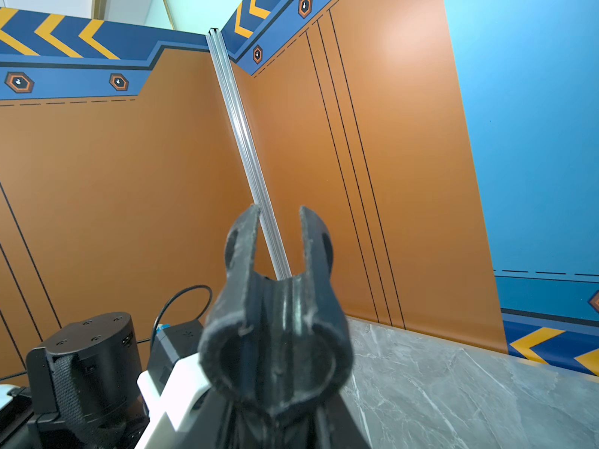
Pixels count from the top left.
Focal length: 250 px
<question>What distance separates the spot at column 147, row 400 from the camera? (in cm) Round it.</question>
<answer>About 13 cm from the camera.</answer>
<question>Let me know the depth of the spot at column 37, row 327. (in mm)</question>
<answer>484 mm from the camera.</answer>
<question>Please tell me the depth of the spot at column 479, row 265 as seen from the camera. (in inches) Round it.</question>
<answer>Roughly 21 in from the viewpoint.</answer>
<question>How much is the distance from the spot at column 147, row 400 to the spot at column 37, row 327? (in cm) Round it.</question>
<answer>I'd say 60 cm.</answer>
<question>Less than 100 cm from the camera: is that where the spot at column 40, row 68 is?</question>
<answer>yes</answer>
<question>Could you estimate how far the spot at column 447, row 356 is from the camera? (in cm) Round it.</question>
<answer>56 cm from the camera.</answer>
